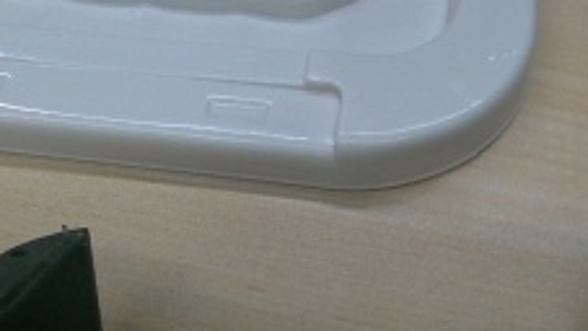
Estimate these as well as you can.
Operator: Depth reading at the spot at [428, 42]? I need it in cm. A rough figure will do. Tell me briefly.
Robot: 11 cm or so.
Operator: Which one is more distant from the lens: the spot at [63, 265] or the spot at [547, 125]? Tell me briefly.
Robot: My answer is the spot at [547, 125].
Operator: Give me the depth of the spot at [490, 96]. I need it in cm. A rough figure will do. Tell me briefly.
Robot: It's 11 cm away.
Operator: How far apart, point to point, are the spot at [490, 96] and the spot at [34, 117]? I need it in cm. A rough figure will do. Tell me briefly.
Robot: Around 9 cm, point to point.
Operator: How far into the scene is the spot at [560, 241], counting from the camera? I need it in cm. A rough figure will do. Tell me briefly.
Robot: I'd say 10 cm.
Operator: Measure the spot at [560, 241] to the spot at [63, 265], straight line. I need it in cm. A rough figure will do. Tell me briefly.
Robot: Estimated: 9 cm.
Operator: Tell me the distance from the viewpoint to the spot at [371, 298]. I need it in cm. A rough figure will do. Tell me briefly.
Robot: 10 cm, roughly.
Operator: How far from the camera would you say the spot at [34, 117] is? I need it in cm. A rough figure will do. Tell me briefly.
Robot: Close to 11 cm.
